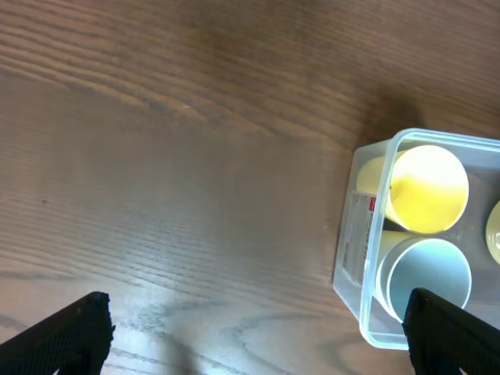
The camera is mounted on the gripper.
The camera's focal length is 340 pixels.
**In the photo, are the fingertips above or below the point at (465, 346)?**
Above

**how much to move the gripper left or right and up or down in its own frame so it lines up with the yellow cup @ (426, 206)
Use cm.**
Right by 16 cm, then down by 8 cm

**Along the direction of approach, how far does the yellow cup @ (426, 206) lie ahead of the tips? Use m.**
Approximately 0.20 m

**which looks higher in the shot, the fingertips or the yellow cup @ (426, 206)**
The yellow cup @ (426, 206)

